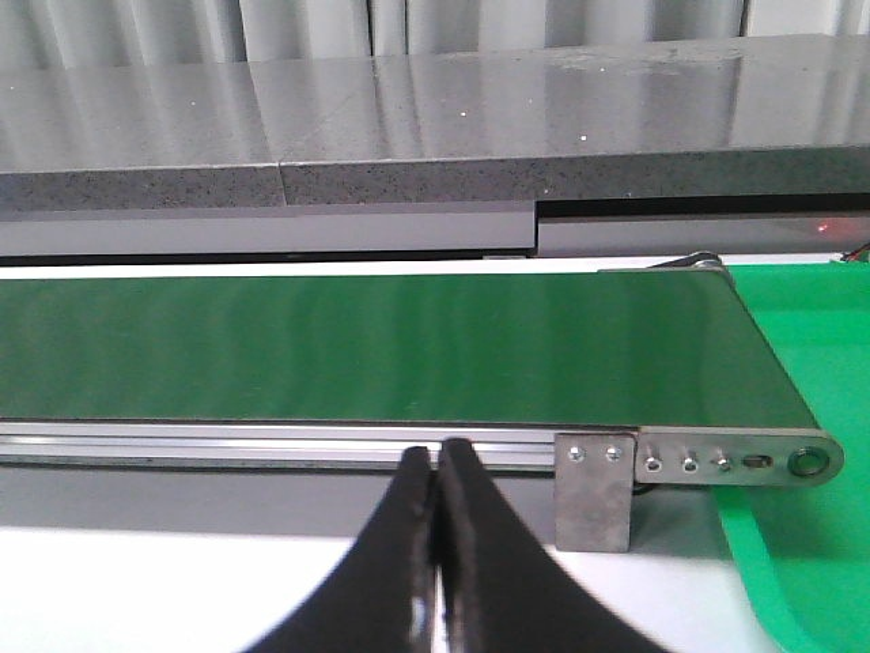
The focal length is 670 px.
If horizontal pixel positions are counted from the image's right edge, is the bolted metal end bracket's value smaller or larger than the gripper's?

smaller

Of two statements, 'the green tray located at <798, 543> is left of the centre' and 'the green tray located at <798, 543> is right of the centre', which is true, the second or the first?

the second

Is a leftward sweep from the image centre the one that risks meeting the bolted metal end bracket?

no

